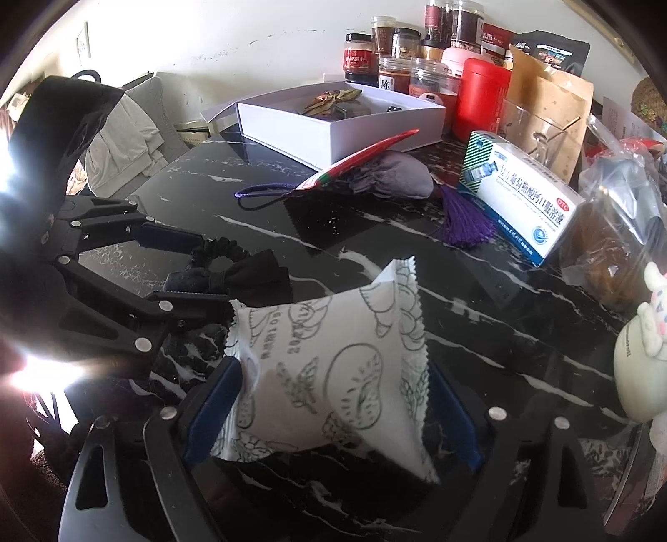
Comparing the spot at pixel (455, 342) and the spot at pixel (271, 368), the smaller distance from the camera belongs to the spot at pixel (271, 368).
The spot at pixel (492, 316) appears at a camera distance of 15.0 cm.
Between the spot at pixel (482, 298) and the spot at pixel (292, 452), the one more in the foreground is the spot at pixel (292, 452).
The spot at pixel (452, 242) has a depth from the camera of 18.8 cm.
From the lens, the spot at pixel (184, 100) is about 72.7 cm away.
The spot at pixel (292, 452) lies at a distance from the spot at pixel (452, 242) of about 18.5 cm.
